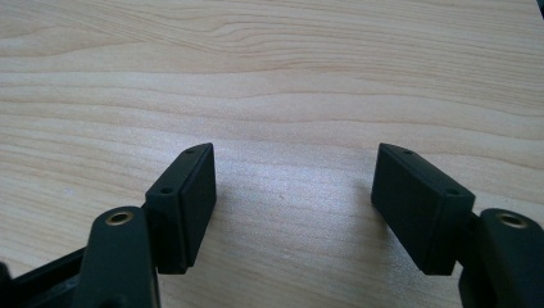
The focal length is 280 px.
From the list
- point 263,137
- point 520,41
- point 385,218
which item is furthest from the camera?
point 520,41

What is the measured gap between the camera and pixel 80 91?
0.13 metres

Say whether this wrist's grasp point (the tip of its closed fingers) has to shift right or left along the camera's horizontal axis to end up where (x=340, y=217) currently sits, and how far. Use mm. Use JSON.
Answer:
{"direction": "right", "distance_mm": 18}

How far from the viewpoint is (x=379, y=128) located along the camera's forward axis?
0.416 ft

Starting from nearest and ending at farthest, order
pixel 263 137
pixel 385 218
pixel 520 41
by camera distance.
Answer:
pixel 385 218 < pixel 263 137 < pixel 520 41

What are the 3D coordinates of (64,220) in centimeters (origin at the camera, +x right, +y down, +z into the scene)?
(-7.9, 2.5, 10.6)

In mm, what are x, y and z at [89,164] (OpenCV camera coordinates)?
(-77, 5, 116)

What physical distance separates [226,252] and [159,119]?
0.221 feet

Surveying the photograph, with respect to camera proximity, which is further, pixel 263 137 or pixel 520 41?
pixel 520 41

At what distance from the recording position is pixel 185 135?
124 millimetres

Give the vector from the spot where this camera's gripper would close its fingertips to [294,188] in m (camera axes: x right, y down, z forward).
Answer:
(0.000, 0.007, 0.001)

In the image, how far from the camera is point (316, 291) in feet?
0.31

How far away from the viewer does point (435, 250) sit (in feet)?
0.23

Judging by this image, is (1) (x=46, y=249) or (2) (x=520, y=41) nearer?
(1) (x=46, y=249)

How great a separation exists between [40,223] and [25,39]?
0.11 meters

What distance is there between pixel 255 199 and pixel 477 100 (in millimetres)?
118

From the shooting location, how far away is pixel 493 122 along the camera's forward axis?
13.0 cm

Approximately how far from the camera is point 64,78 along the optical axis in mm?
138

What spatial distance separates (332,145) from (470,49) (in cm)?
10.2

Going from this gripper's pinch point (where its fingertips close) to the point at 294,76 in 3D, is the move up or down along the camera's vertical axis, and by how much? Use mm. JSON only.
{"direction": "up", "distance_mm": 46}

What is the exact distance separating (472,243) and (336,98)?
0.09 metres

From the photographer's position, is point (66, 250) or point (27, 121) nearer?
point (66, 250)

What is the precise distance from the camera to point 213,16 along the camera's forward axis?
0.16 m

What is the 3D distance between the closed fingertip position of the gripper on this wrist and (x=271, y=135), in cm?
2.1

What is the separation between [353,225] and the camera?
107mm

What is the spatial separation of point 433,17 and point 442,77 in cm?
4.7

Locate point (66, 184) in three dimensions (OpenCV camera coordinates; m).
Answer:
(-0.083, 0.012, 0.112)
